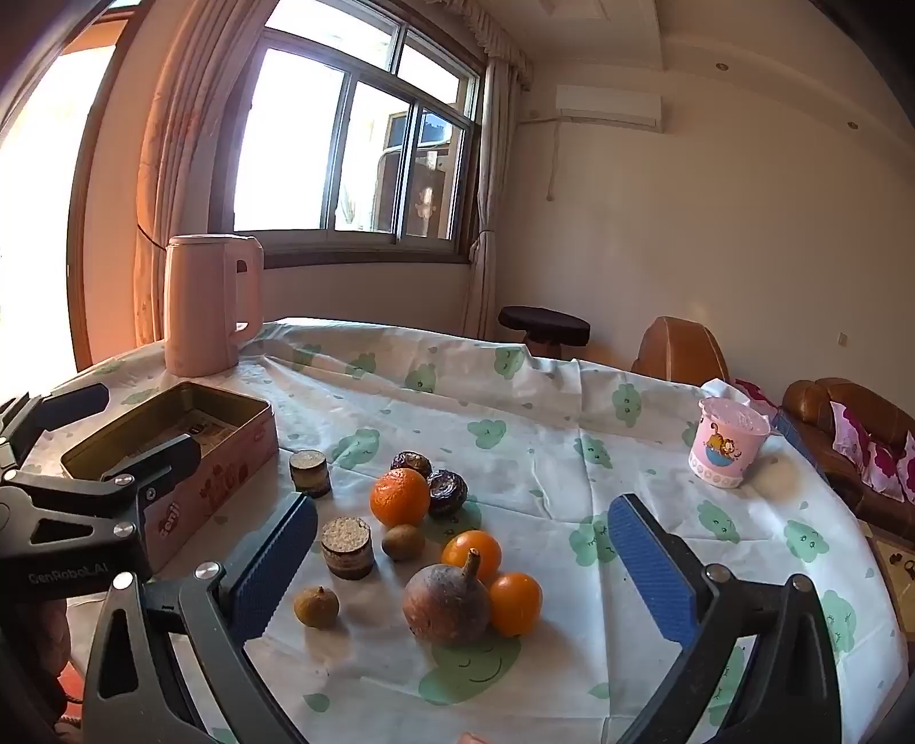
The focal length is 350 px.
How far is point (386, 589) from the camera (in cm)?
19.7
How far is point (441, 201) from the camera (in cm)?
208.1
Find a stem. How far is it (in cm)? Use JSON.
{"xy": [472, 564], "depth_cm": 16.9}
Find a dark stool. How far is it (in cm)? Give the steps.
Pixel: (548, 329)
Edge pixels: (505, 327), (588, 339)
Apparent size = √((588 − 505)² + (339 − 327)²) = 84 px
True size ≈ 52.4 cm
Depth = focal length × true size ÷ apparent size = 350 × 52.4 ÷ 84 = 218.3 cm
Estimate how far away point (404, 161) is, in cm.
165.1
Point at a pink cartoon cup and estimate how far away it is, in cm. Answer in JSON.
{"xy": [732, 432], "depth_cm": 30.7}
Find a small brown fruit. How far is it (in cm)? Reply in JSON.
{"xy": [315, 608], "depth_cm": 15.5}
